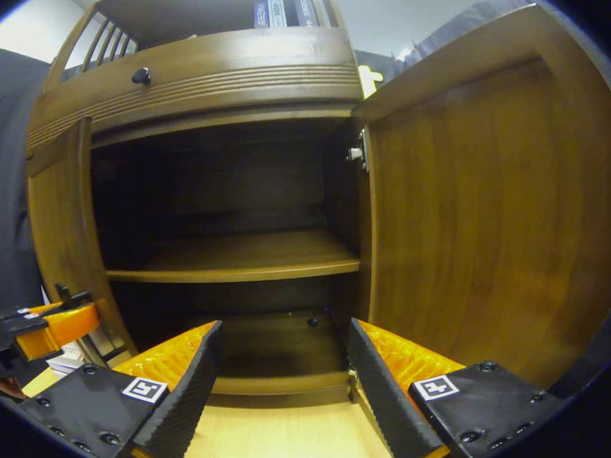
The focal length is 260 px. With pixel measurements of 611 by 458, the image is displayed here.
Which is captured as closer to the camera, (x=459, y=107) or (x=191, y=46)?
(x=459, y=107)

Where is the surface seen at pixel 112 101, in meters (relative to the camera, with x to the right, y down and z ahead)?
(-0.147, -0.112, 0.128)

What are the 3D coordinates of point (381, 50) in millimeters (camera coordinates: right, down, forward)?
(454, -1113, 1025)

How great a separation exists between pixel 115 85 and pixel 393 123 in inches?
8.16

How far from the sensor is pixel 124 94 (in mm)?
128

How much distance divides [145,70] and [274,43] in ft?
0.32

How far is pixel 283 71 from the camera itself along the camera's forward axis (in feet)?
0.47

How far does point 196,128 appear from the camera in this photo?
155mm

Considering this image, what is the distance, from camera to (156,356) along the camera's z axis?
87 millimetres

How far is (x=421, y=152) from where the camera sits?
107mm

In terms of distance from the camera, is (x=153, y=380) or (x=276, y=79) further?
(x=276, y=79)

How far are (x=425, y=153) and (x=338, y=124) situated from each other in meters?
0.11

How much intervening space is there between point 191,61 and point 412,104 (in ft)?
0.51

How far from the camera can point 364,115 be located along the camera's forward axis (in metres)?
0.14

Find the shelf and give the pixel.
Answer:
[238, 264]

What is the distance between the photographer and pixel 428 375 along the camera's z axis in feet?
0.24

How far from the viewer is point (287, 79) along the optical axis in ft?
0.47
